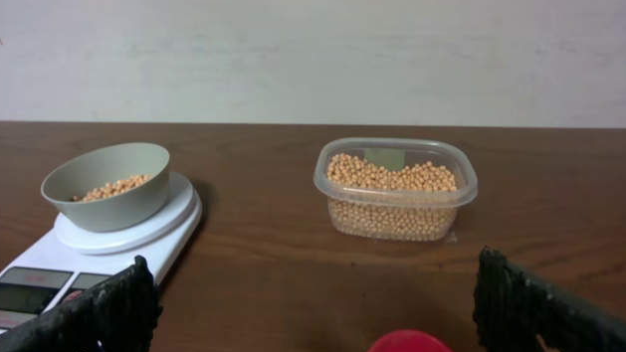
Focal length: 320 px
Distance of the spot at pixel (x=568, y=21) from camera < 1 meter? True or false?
True.
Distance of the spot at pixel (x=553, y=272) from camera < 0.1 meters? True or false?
False.
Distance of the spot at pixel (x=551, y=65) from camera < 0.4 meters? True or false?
False.
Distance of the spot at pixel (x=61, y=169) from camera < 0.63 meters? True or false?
True.
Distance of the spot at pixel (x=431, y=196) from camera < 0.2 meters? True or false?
False.
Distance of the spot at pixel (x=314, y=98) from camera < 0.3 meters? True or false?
False.
